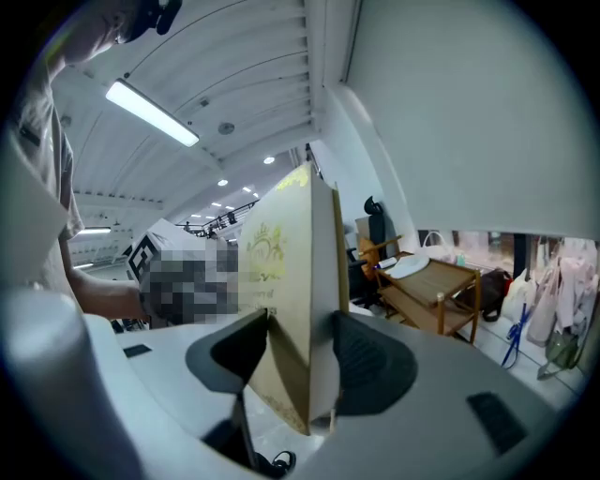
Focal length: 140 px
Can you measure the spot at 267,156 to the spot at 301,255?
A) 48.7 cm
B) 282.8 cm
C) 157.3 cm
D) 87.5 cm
B
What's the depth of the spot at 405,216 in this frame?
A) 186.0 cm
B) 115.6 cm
B
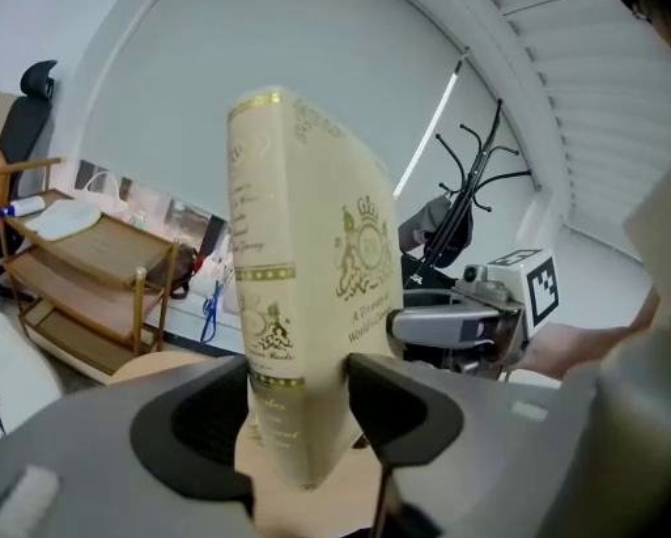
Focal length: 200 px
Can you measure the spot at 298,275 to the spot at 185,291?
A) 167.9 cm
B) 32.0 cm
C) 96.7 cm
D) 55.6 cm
C
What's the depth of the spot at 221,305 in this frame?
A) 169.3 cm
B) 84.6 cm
B
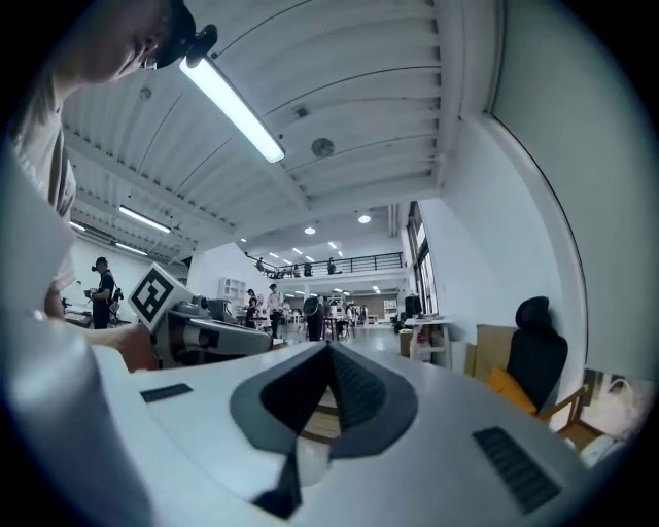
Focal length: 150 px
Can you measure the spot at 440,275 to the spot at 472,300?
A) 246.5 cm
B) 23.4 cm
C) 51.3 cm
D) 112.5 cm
D
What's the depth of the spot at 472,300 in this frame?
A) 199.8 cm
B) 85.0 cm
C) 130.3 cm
C
